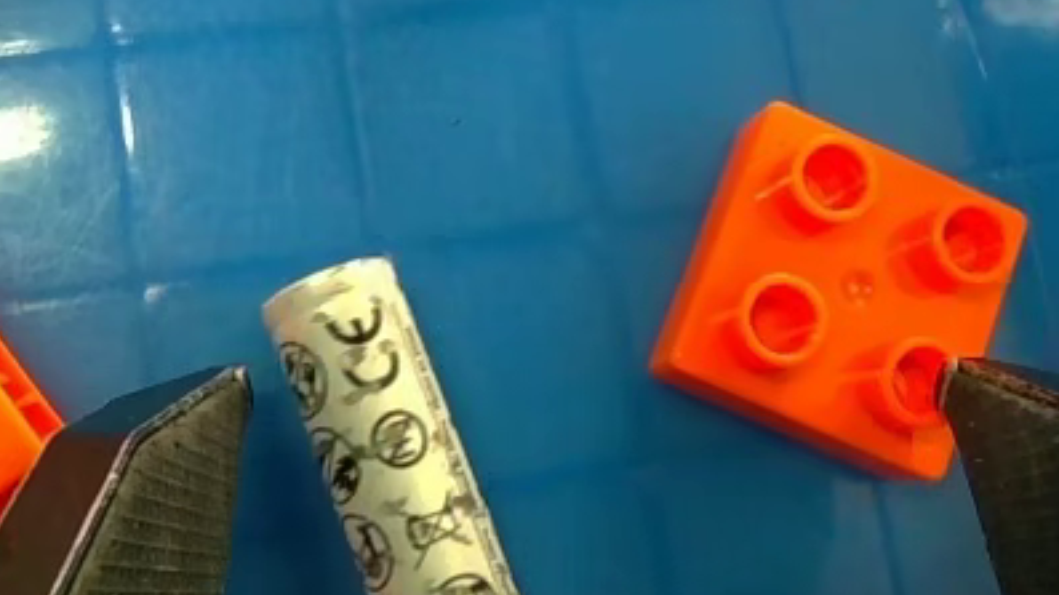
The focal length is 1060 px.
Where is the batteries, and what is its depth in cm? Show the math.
Location: (409, 510)
Endpoints: (348, 535), (479, 487)
Span in pixels = sqrt((479 - 348)^2 + (535 - 487)^2) = 140 px
Real span: about 1.4 cm
Distance from the camera = focal length * real span / span in pixels = 1060 * 1.4 / 140 = 10.6 cm
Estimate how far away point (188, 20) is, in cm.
11.8
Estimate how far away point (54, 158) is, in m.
0.114
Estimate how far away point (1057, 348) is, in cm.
12.1
